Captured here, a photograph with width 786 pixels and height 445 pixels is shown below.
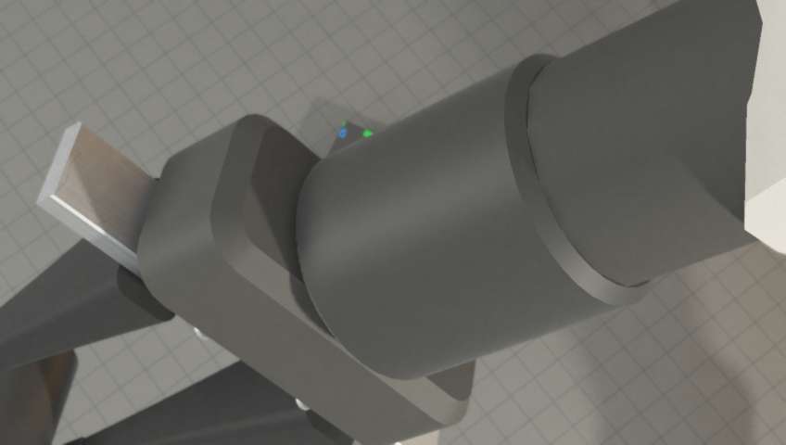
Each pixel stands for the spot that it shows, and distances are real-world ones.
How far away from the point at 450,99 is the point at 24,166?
1.890 feet

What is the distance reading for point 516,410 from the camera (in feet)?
2.538

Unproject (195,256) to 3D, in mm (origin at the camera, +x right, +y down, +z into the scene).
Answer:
(-42, 7, 297)

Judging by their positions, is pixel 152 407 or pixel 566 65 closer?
pixel 566 65

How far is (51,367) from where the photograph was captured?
416 millimetres

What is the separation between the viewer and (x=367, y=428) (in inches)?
13.28

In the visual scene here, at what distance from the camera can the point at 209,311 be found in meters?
0.308

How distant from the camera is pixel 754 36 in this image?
24.1 cm

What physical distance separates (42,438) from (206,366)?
37.5 cm

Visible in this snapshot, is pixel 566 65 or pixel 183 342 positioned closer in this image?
pixel 566 65

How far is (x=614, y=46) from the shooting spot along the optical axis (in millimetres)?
265

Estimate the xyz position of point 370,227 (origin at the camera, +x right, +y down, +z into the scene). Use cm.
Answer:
(-0.5, 0.1, 28.8)

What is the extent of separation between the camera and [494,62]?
83.9cm

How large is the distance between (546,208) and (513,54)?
584 mm

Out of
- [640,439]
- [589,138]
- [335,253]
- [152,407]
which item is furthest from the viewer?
[640,439]

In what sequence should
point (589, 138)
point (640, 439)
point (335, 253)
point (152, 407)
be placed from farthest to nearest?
point (640, 439)
point (152, 407)
point (335, 253)
point (589, 138)

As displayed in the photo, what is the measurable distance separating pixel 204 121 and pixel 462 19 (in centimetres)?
16.8

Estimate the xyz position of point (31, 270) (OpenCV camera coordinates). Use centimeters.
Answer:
(-20.7, 2.7, 80.1)

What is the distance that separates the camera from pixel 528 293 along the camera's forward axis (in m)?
0.276

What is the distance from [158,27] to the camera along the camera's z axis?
2.780 ft

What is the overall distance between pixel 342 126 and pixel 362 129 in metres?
0.012

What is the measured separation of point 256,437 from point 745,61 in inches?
6.94
